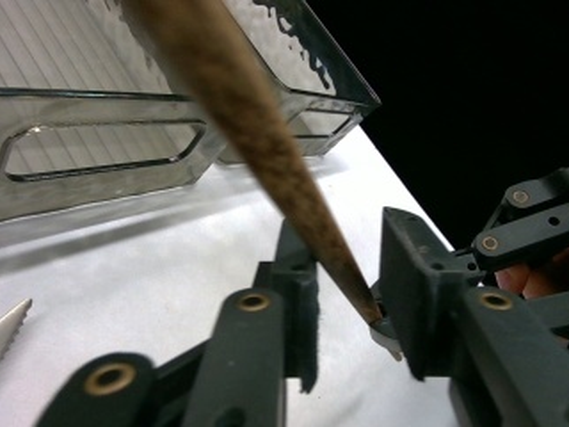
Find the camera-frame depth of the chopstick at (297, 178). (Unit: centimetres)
6.1 cm

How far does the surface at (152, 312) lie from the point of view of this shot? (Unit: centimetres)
18.8 cm

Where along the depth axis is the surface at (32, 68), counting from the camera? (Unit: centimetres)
22.4 cm

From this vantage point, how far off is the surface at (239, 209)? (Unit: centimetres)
26.6 cm

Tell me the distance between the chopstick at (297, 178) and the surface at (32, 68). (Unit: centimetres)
22.7 cm

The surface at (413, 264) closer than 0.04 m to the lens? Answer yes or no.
No

